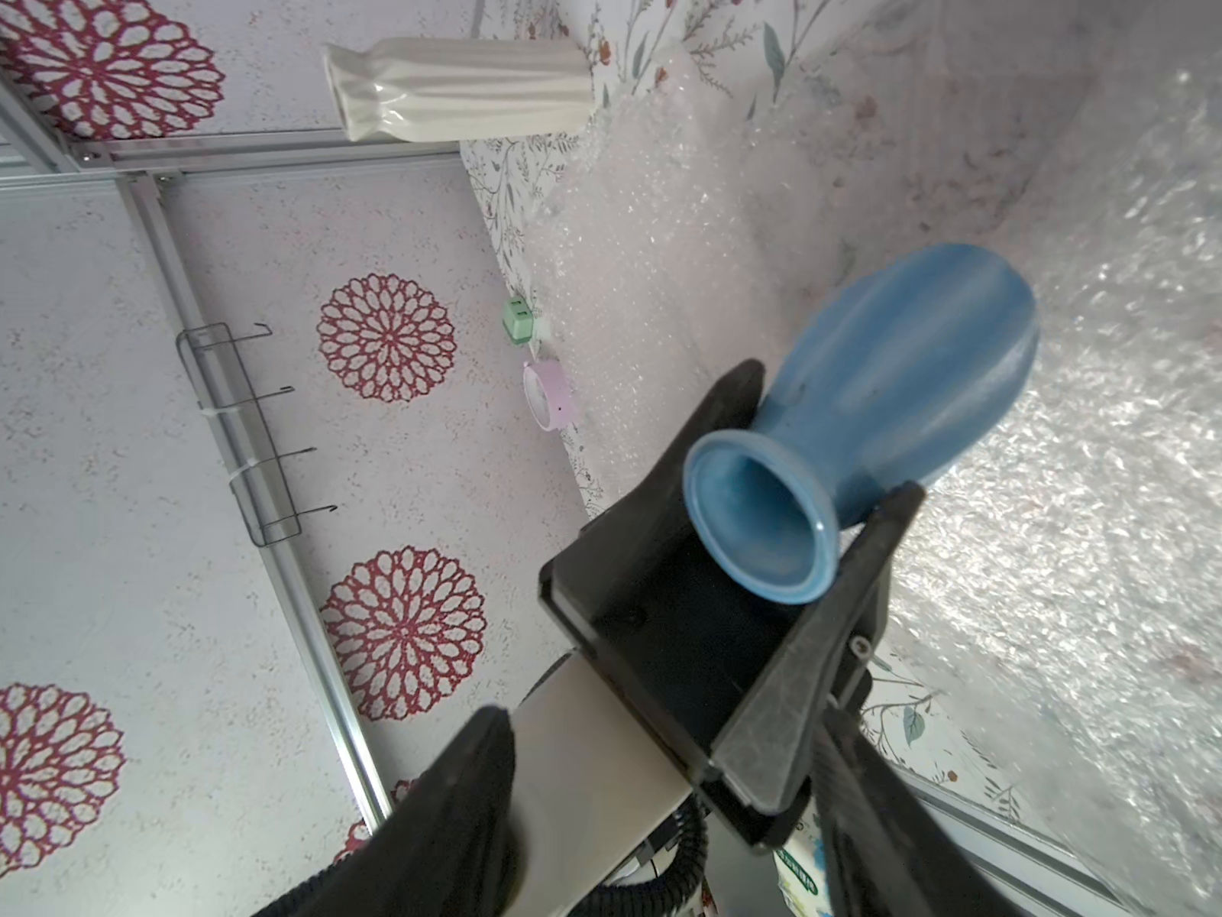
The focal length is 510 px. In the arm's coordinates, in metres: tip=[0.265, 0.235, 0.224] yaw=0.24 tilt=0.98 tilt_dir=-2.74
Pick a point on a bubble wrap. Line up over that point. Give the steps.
Bubble wrap: pixel (1147, 609)
Where the gripper would land: (818, 630)
Gap right in the image ~ 0.037 m
Gap up in the image ~ -0.073 m, after correcting for the viewing angle (in raw pixels, the point is above the landing spot)
Image right, in the arm's axes = (cos(yaw), sin(yaw)) = (cos(0.24), sin(0.24)) = (0.971, 0.238)
Image up, in the arm's axes = (-sin(yaw), cos(yaw)) = (-0.238, 0.971)
Move = gap right * image right + gap up * image up = 0.037 * (0.971, 0.238) + (-0.073) * (-0.238, 0.971) = (0.053, -0.062) m
Goal = tip + move = (0.265, 0.235) + (0.053, -0.062) = (0.318, 0.173) m
Distance to move = sqrt(0.053**2 + (-0.062)**2) = 0.082 m
Lined up already (within 0.02 m)? 0.082 >= 0.02, so no
